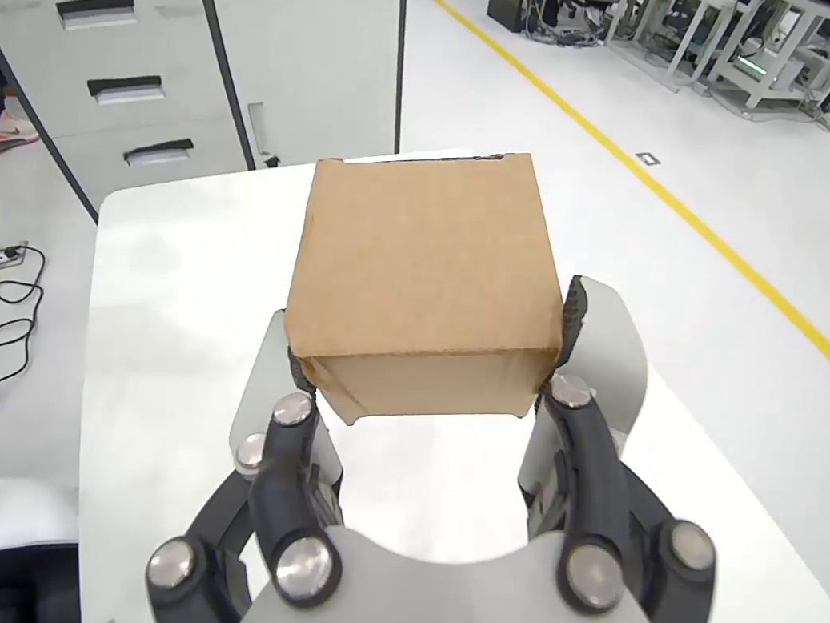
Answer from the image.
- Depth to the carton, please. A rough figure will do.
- 0.11m.
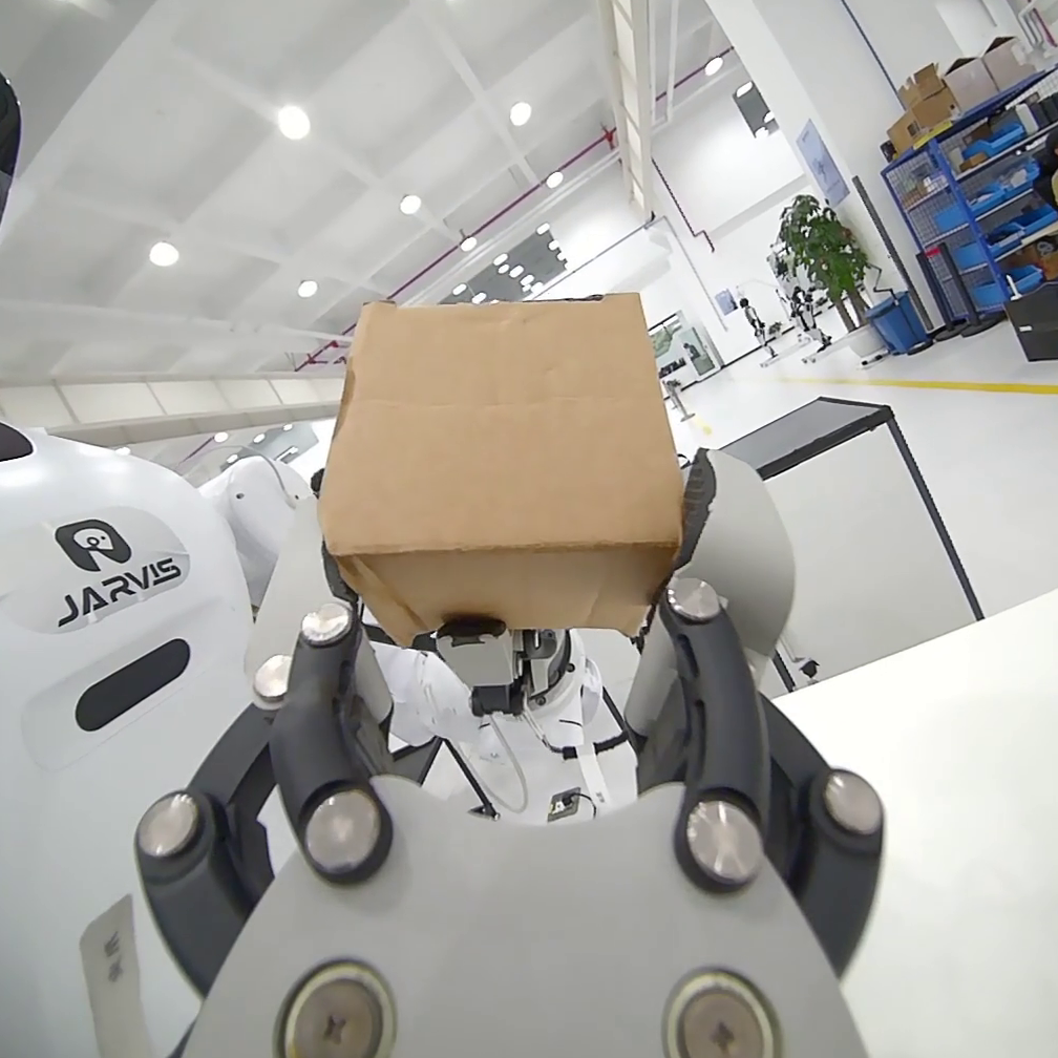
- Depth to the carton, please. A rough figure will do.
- 0.11m.
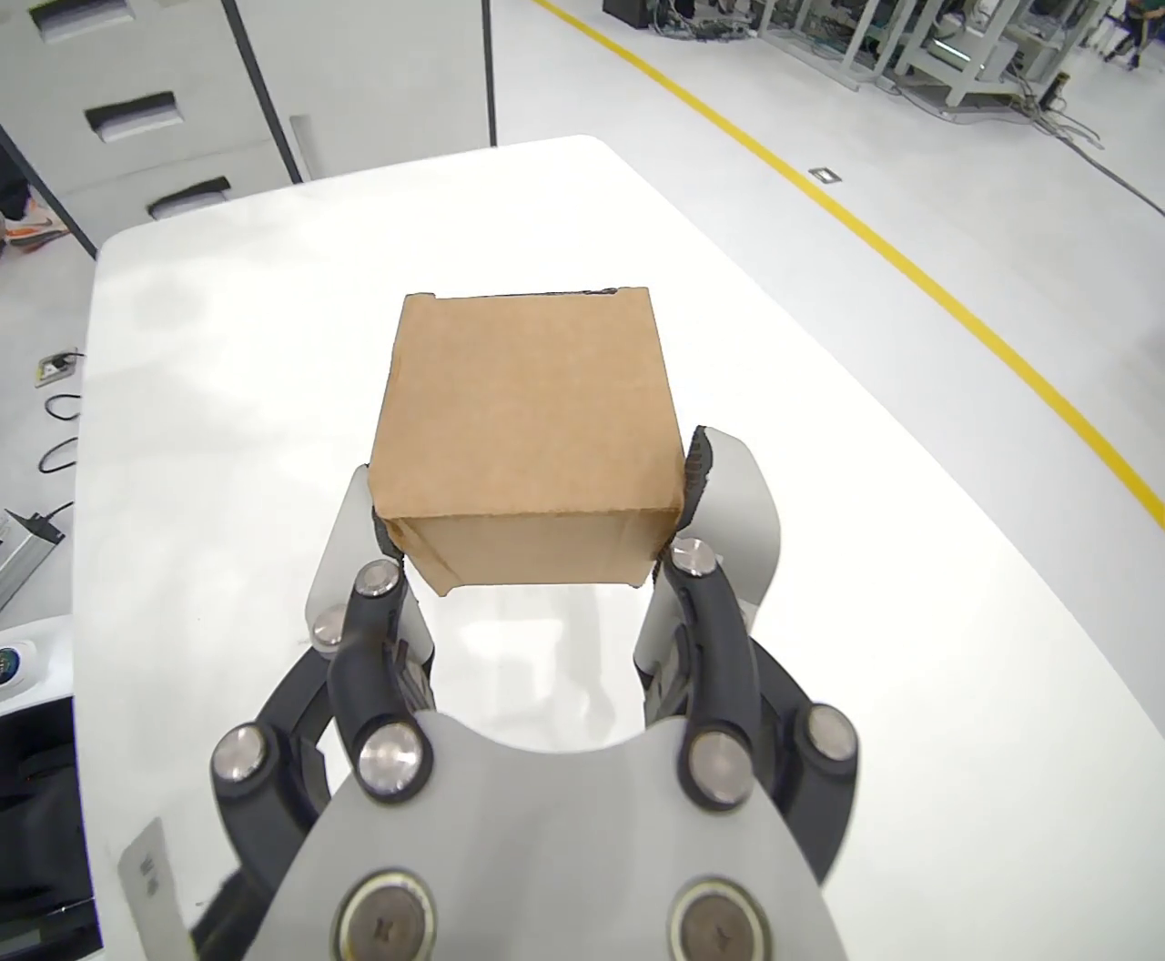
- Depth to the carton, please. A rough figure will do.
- 0.11m.
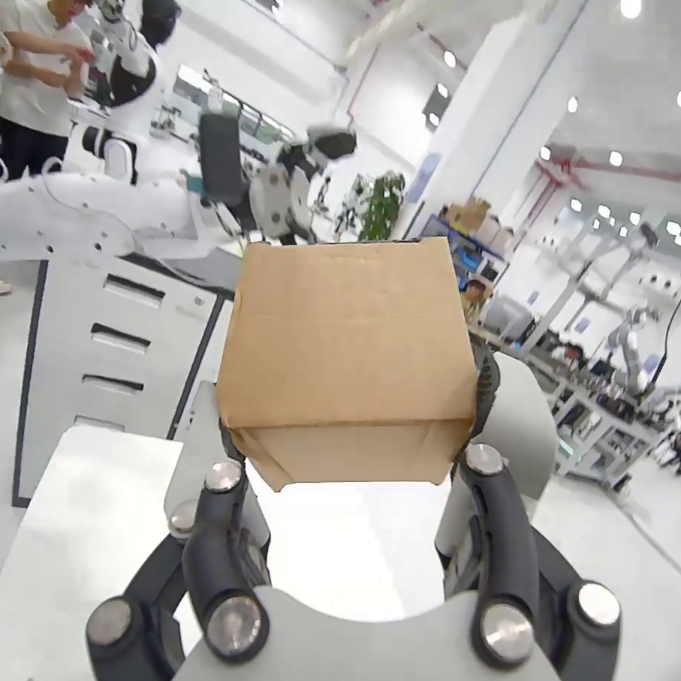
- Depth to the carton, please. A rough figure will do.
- 0.11m.
